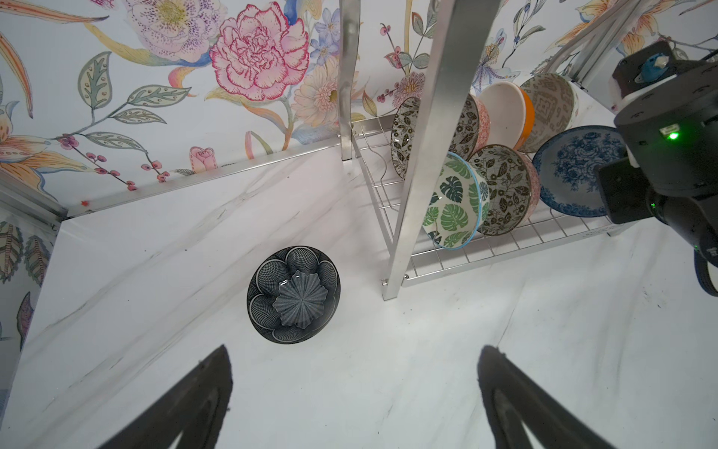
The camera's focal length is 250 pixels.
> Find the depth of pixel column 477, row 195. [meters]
0.291 meters
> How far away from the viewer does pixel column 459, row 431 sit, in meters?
0.285 meters
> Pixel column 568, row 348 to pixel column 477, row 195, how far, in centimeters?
22.9 centimeters
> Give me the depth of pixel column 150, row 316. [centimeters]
35.1 centimeters
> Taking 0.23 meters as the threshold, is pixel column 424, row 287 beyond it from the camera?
yes
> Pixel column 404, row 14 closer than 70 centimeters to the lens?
yes
